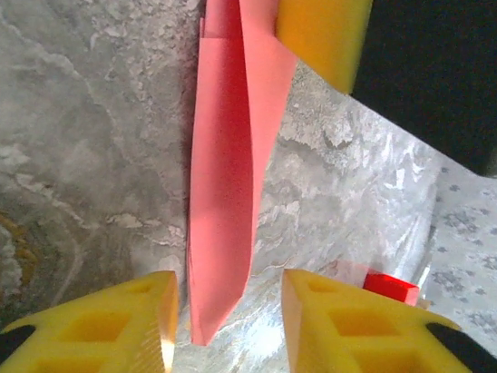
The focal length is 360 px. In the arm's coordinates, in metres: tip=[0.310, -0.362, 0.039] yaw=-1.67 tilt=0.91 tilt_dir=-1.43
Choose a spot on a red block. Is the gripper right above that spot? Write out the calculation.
Red block: at (391, 287)
Where the gripper would land: (172, 262)
Offset right in the image ≈ 0.209 m
Offset up in the image ≈ -0.115 m
Image right, in the arm's axes = (cos(yaw), sin(yaw)) = (cos(-1.67), sin(-1.67)) = (-0.099, -0.995)
Image up, in the arm's axes = (-sin(yaw), cos(yaw)) = (0.995, -0.099)
Move = offset right × image right + offset up × image up = 0.209 × (-0.099, -0.995) + (-0.115) × (0.995, -0.099) = (-0.135, -0.197) m
New position = tip + move = (0.310, -0.362) + (-0.135, -0.197) = (0.175, -0.559) m
Length of the move = √((-0.135)² + (-0.197)²) = 0.239 m
Lined up (within 0.02 m)? 0.239 ≥ 0.02, so no
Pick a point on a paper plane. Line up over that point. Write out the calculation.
Paper plane: at (223, 192)
Where the gripper would land: (172, 262)
Offset right in the image ≈ 0.016 m
Offset up in the image ≈ 0.019 m
Image right, in the arm's axes = (cos(yaw), sin(yaw)) = (cos(-1.67), sin(-1.67)) = (-0.099, -0.995)
Image up, in the arm's axes = (-sin(yaw), cos(yaw)) = (0.995, -0.099)
Move = offset right × image right + offset up × image up = 0.016 × (-0.099, -0.995) + 0.019 × (0.995, -0.099) = (0.017, -0.018) m
New position = tip + move = (0.310, -0.362) + (0.017, -0.018) = (0.327, -0.380) m
Length of the move = √(0.017² + (-0.018)²) = 0.025 m
Already lined up (within 0.02 m)? 0.025 ≥ 0.02, so no
